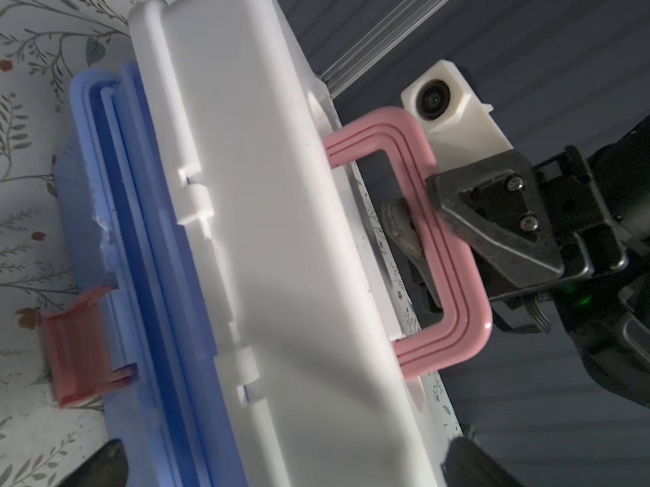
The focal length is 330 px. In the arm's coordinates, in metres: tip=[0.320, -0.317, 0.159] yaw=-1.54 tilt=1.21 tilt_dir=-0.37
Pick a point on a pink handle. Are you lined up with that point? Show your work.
Pink handle: at (441, 346)
Spot straight below the gripper: (164, 471)
Gap right in the picture ≈ 0.069 m
Gap up in the picture ≈ 0.042 m
Picture right, in the arm's axes = (cos(yaw), sin(yaw)) = (cos(-1.54), sin(-1.54)) = (0.031, -1.000)
Picture up, in the arm's axes = (-sin(yaw), cos(yaw)) = (1.000, 0.031)
Move = gap right × picture right + gap up × picture up = 0.069 × (0.031, -1.000) + 0.042 × (1.000, 0.031) = (0.044, -0.068) m
Goal = tip + move = (0.320, -0.317) + (0.044, -0.068) = (0.364, -0.385) m
Length of the move = √(0.044² + (-0.068)²) = 0.081 m
Lined up (within 0.02 m)? 0.081 ≥ 0.02, so no
